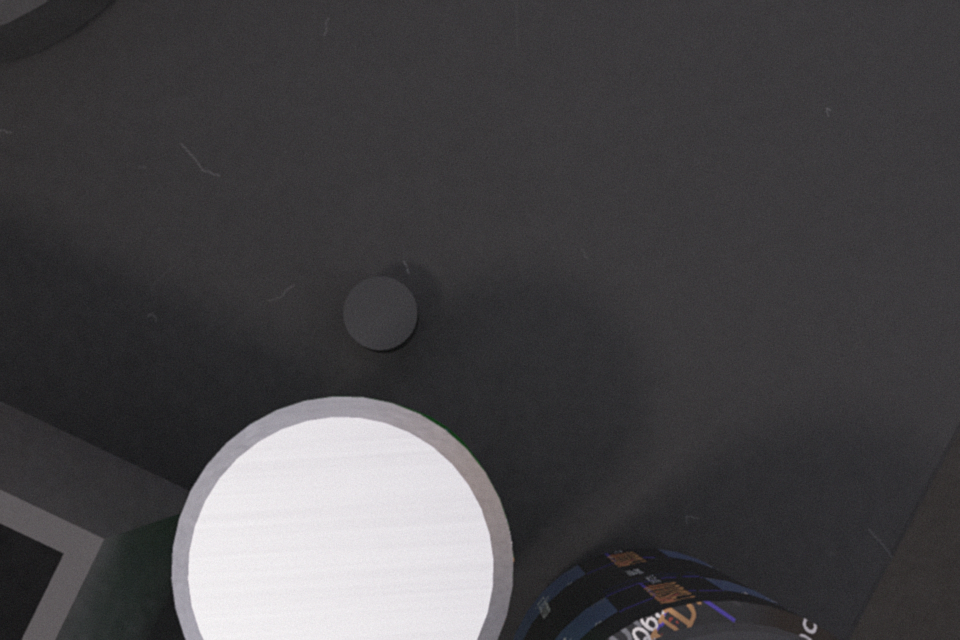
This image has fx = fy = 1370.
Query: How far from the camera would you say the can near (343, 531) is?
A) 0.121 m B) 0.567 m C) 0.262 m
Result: C
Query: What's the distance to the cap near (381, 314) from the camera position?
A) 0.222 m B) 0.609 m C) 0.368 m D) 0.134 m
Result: C
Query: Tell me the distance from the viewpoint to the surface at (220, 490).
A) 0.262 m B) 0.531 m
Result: A
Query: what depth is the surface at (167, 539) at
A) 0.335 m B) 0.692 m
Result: A
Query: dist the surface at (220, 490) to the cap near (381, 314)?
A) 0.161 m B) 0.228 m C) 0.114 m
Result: C
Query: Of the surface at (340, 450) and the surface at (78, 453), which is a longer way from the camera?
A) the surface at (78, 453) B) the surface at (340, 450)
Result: A
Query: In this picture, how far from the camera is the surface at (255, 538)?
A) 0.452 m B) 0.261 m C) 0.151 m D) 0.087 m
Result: B
